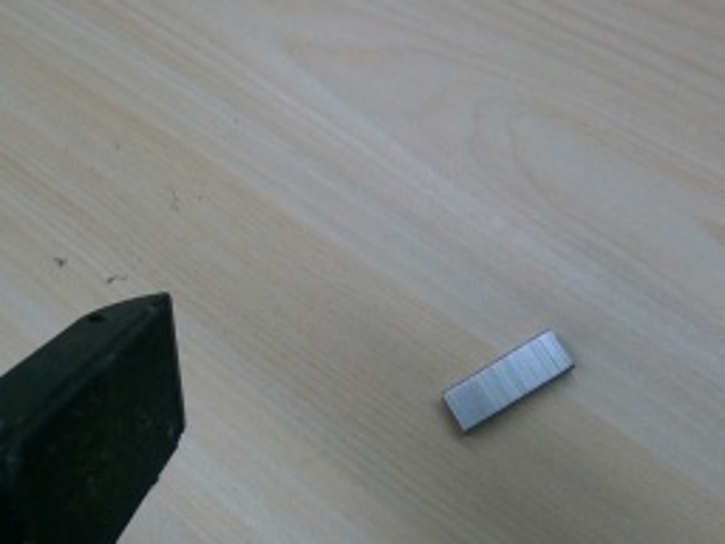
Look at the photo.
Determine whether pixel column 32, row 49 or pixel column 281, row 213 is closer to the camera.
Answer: pixel column 281, row 213
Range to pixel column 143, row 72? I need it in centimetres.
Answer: 23.6
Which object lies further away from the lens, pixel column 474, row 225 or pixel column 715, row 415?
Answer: pixel column 474, row 225
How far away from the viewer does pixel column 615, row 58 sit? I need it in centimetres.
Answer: 20.5
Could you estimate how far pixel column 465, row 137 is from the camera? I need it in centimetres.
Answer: 20.4
